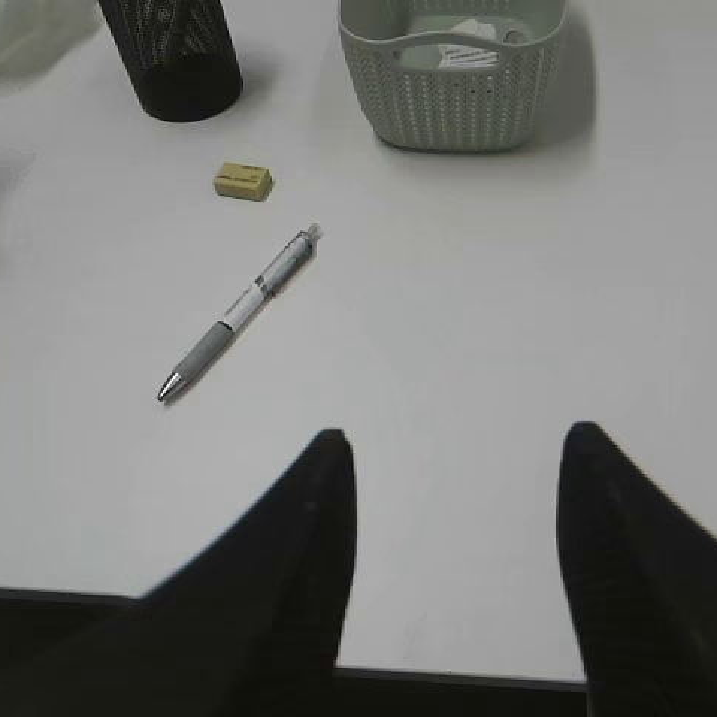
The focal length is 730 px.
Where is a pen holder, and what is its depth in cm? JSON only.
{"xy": [175, 48], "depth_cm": 50.5}
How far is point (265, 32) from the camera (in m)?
0.616
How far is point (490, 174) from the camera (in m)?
0.506
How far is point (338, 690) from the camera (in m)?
0.326
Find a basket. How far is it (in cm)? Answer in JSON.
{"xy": [427, 103], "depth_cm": 48.1}
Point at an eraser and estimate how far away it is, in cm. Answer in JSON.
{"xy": [239, 179], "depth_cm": 49.1}
